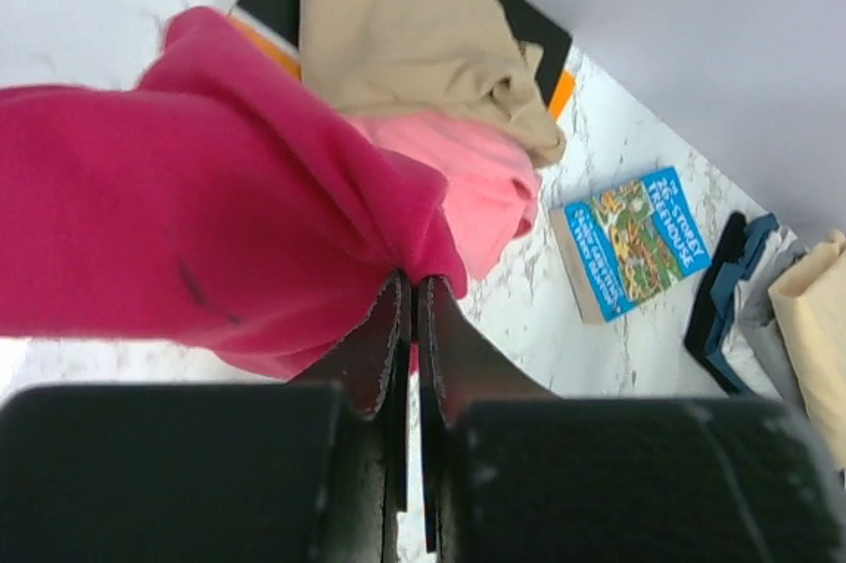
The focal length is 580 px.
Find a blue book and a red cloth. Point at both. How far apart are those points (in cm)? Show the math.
Blue book: at (631, 242), depth ≈ 64.9 cm
Red cloth: at (202, 208), depth ≈ 16.8 cm
Difference in the image plane ≈ 30.2 cm
Depth difference = 64.9 − 16.8 = 48.1 cm
Straight-line distance = √(difference in the image plane² + depth difference²) = √(30.2² + 48.1²) = 56.8 cm
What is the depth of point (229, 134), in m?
0.170
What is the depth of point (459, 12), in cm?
52.5
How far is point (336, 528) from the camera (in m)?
0.040
